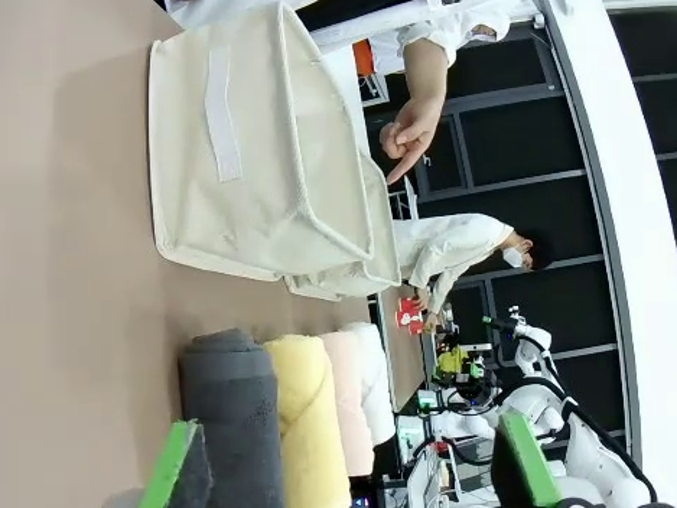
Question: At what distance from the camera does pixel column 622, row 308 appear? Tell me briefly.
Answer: Estimated at 4.04 m.

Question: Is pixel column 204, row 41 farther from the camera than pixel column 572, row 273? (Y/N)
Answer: N.

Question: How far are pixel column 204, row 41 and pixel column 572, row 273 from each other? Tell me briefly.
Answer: Somewhere around 4.50 m.

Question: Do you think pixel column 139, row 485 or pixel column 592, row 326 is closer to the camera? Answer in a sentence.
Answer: That's pixel column 139, row 485.

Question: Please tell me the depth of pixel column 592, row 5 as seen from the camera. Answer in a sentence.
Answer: It's 4.14 m away.

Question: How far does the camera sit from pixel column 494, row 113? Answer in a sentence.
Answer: I'd say 4.52 m.

